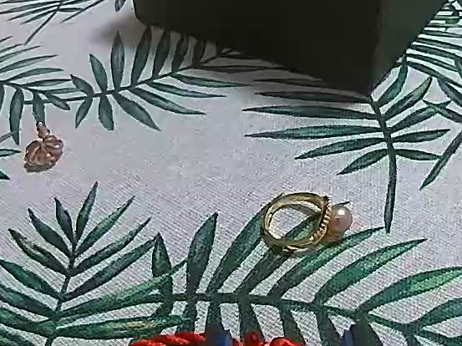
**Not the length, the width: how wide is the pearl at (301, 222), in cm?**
2.8 cm or so.

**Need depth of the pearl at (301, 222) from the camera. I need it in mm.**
I'd estimate 157 mm.

